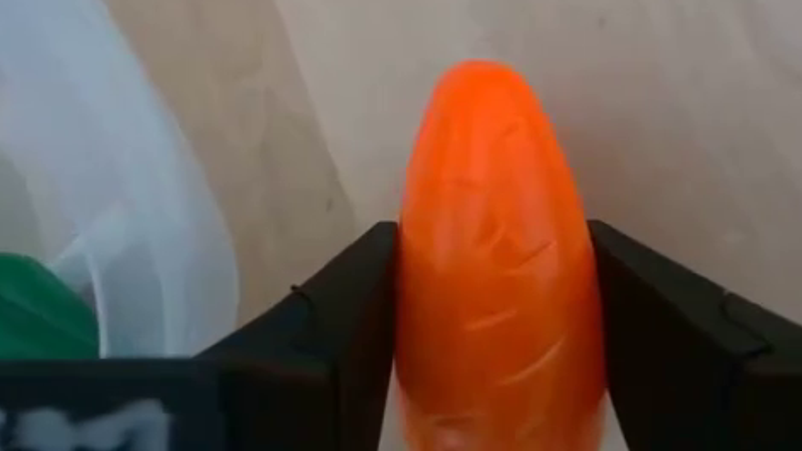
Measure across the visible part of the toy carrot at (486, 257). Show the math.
Real span: about 3.1 cm
Edges: (400, 257), (592, 257)
Span in the image = 592 - 400 = 192 px
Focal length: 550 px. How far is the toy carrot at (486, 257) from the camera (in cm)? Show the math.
Depth = focal length * real span / span in the image = 550 * 3.1 / 192 = 8.9 cm
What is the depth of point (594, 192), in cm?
12.2
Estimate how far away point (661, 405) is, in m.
0.073
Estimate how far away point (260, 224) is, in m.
0.141
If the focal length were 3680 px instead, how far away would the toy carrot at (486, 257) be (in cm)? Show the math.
Depth = focal length * real span / span in the image = 3680 * 3.1 / 192 = 59.4 cm
